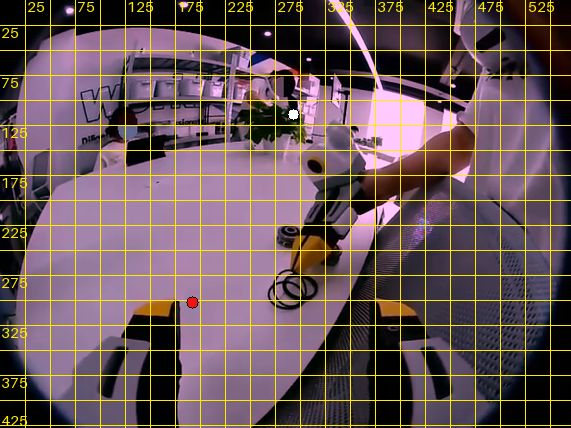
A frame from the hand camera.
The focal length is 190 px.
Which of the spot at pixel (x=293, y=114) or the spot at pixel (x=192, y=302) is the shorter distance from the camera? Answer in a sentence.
That would be the spot at pixel (x=192, y=302).

